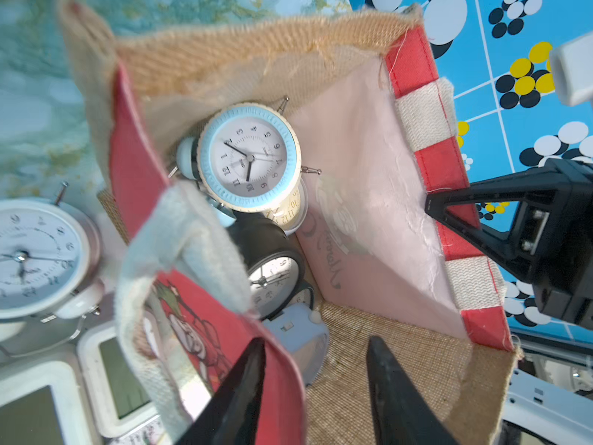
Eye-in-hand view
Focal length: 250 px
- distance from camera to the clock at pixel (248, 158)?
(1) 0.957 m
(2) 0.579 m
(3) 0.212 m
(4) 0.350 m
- (3)
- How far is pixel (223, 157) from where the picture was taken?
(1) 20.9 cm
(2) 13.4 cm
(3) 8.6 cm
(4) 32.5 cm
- (1)
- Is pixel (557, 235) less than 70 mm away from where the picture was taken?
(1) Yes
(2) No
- (2)
